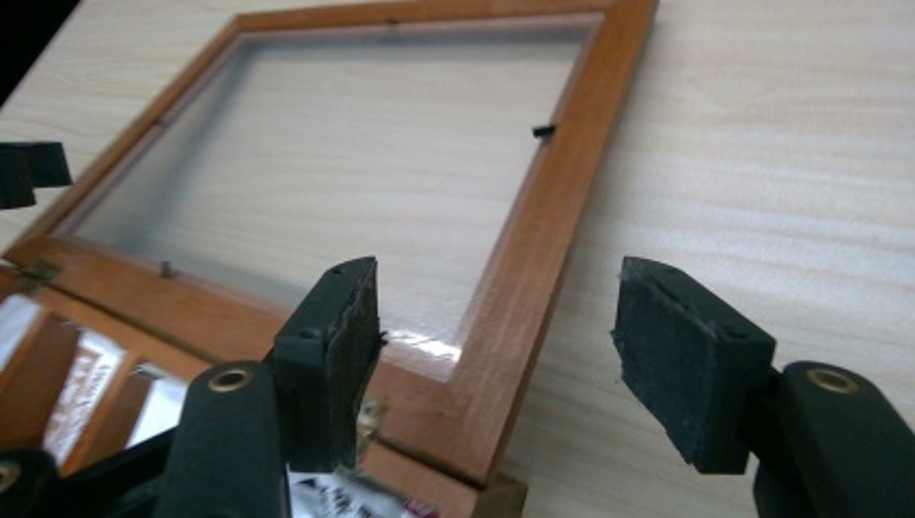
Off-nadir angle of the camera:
32 degrees
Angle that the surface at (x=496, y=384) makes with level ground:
12 degrees
